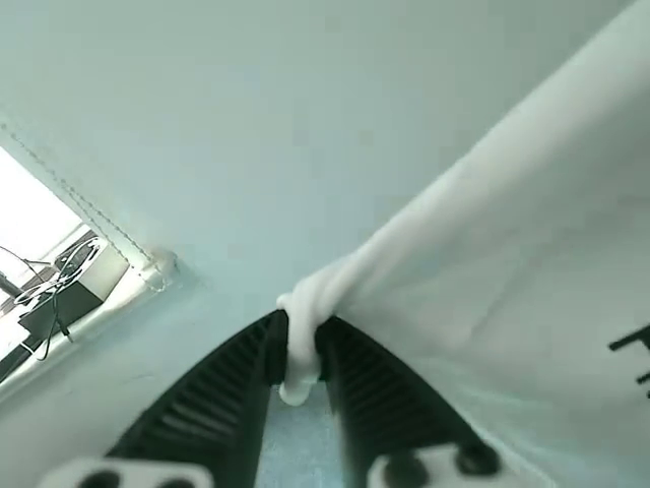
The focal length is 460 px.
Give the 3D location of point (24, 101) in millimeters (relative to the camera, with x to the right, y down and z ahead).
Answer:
(-331, -160, 509)

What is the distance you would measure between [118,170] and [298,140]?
221 millimetres

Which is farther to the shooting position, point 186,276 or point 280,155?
point 186,276

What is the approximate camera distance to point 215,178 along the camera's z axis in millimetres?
568

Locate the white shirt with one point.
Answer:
[488,264]

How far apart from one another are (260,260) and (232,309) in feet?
0.322

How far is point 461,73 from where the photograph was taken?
49.4 cm

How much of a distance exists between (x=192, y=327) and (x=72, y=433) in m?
0.347

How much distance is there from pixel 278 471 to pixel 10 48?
1.926ft

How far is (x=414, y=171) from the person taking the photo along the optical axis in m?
0.566

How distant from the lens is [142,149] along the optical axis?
54.3 centimetres

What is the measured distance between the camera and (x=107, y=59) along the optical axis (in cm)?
48.9

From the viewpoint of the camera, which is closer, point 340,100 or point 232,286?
point 340,100

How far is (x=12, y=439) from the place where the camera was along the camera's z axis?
2.707ft

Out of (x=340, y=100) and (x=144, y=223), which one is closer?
(x=340, y=100)

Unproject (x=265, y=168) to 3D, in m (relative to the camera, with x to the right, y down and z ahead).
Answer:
(-0.071, -0.094, 0.563)

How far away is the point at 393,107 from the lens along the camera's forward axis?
1.693 feet

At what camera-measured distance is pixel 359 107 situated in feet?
1.692
